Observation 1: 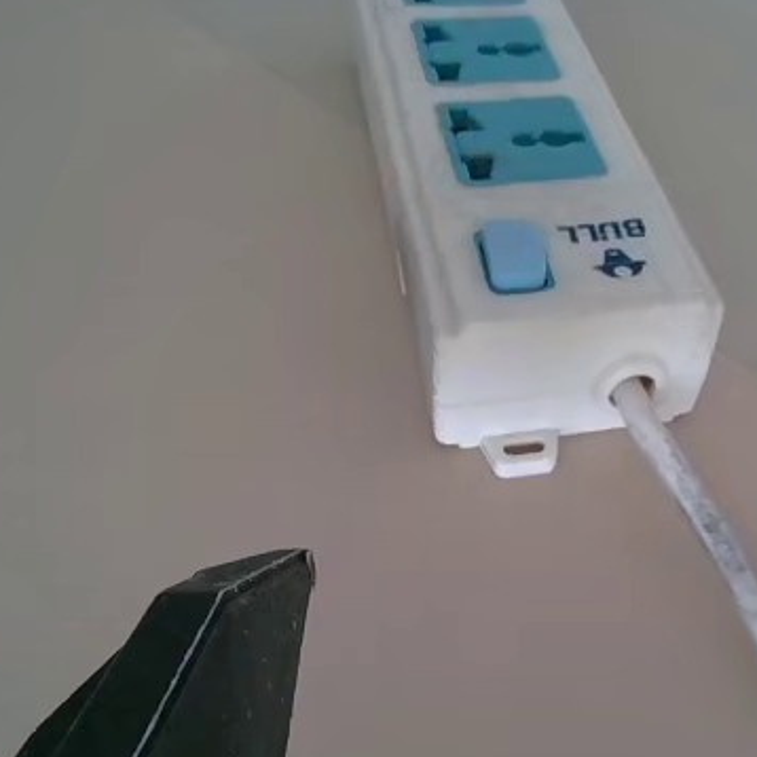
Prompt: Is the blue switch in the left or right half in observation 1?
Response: right

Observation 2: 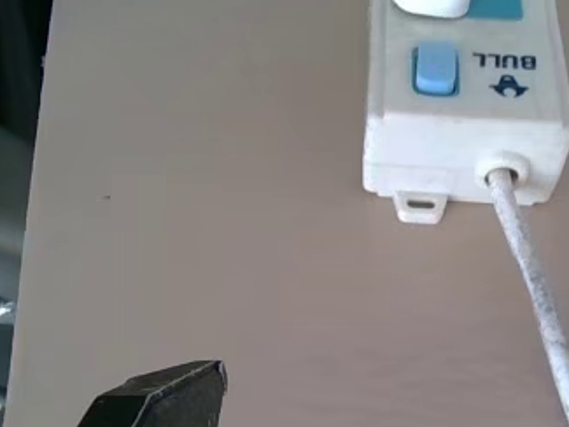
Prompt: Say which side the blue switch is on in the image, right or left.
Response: right

